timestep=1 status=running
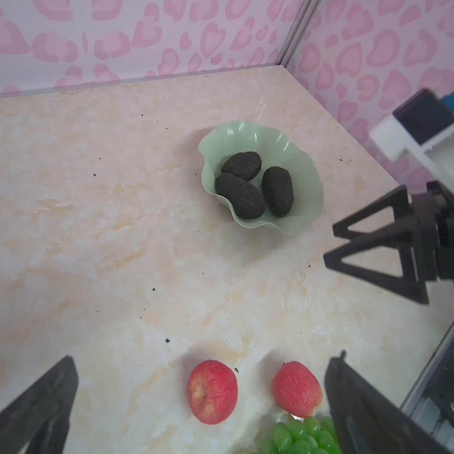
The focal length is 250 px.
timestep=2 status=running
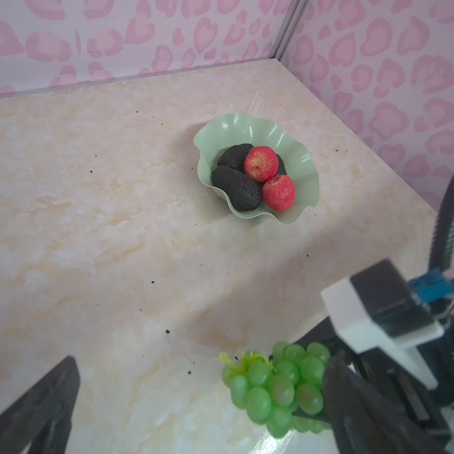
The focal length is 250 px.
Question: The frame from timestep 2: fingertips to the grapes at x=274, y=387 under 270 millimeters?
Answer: Yes

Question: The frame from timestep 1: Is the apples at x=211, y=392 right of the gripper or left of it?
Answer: right

